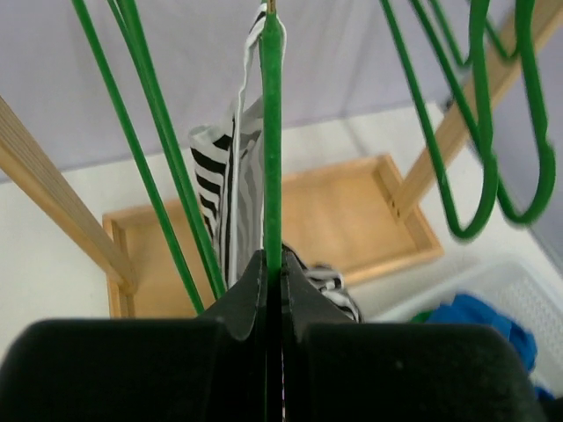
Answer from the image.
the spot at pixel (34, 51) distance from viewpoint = 481mm.
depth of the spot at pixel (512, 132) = 788mm.
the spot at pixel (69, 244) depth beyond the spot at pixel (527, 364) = 145mm.
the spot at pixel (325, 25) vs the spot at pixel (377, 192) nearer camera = The spot at pixel (325, 25).
